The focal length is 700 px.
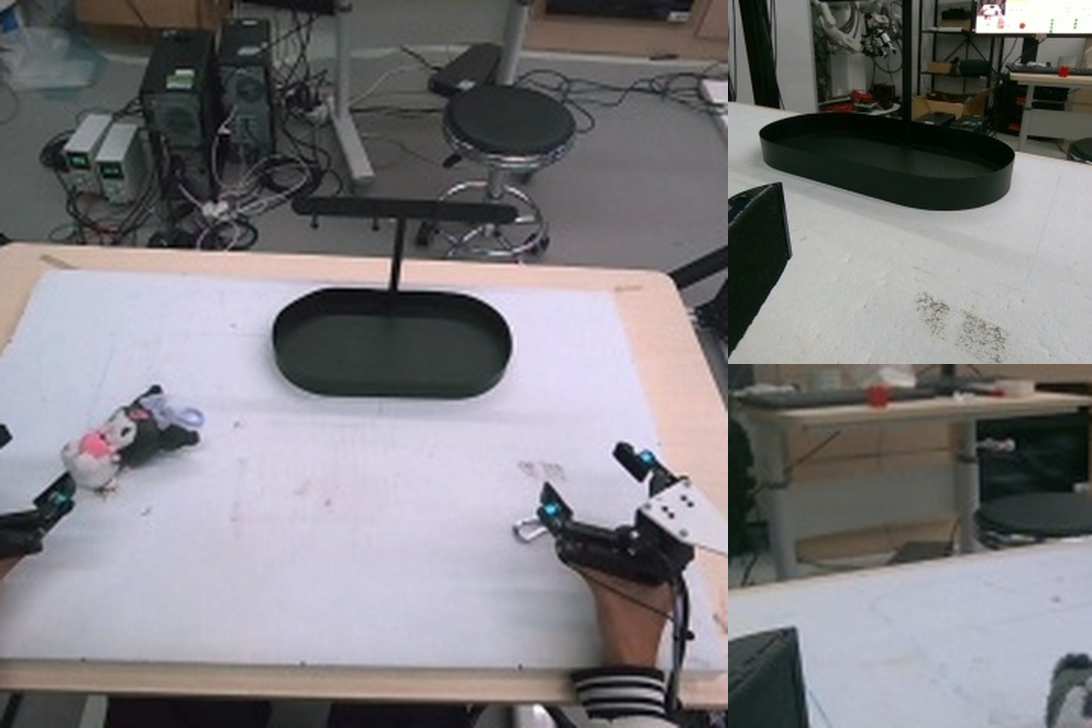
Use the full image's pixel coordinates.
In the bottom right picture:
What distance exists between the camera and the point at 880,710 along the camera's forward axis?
0.270 meters

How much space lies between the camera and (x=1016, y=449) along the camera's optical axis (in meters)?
2.761

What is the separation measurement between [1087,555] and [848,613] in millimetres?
167

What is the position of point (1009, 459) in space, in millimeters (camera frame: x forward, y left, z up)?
(2773, -396, 342)

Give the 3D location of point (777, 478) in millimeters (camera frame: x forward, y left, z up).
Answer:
(1817, 303, 158)

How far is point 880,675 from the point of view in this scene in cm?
30.1

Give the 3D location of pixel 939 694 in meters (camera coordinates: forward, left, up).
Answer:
(0.279, -0.012, -0.059)

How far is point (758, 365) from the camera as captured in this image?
2.033 m

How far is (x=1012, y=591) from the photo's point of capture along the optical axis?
394mm

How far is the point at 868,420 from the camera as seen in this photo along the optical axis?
1452 millimetres

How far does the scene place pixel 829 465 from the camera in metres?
2.542

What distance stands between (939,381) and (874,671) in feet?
5.552

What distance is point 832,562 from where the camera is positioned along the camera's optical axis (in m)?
2.574

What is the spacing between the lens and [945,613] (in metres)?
0.366

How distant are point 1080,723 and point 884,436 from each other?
2436 millimetres
